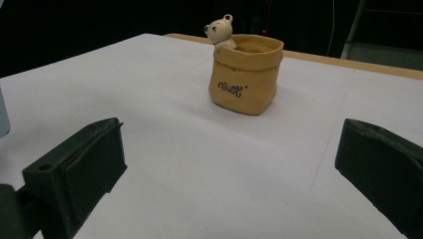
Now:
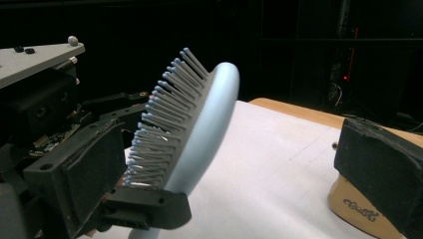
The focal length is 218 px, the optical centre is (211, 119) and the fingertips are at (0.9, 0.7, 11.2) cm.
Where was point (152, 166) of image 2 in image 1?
out of view
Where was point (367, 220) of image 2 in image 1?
[235, 97]
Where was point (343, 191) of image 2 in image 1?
[217, 76]
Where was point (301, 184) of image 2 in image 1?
[191, 88]
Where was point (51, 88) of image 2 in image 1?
out of view
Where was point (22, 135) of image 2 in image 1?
out of view
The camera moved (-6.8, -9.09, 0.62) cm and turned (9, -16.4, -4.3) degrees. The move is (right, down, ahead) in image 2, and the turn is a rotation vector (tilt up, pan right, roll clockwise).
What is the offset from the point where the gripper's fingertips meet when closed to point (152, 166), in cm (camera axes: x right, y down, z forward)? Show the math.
In image 1: out of view, so can't triangulate
Estimated depth ≈ 11.6 cm
Right of the camera = (x - centre x) × depth / focal length = (152 - 211) × 11.6 / 218 = -3.1 cm
Down from the camera = (y - centre y) × depth / focal length = (166 - 119) × 11.6 / 218 = 2.5 cm
From the fingertips = (right, down, depth) - fingertips = (-3.1, 2.5, 11.6) - (0.9, 0.7, 11.2) = (-4.0, 1.8, 0.4) cm
Between the fingers? no
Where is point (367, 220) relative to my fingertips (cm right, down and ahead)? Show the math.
In image 1: (235, 97)
Lens distortion: small
Without the rotation = (235, 97) rotated by (-9, 16.4, 4.3) degrees = (302, 136)
Disparity in y = 136 - 220 = -84 px
Pixels from centre = 136 - 119 = 17 px
Depth = (focal length × move down - pixels from centre × move ahead) / disparity = (218 × (-9.09) - 17 × 0.62) / (-84) = (-1981.62 - 10.54) / (-84) = -1992.16 / (-84) = 23.7 cm
Right of the camera ≈ 17.3 cm
Down from the camera ≈ 11.2 cm
From the fingertips = (right, down, depth) - fingertips = (17.3, 11.2, 23.7) - (0.9, 0.7, 11.2) = (16.4, 10.5, 12.5) cm
Between the fingers? no
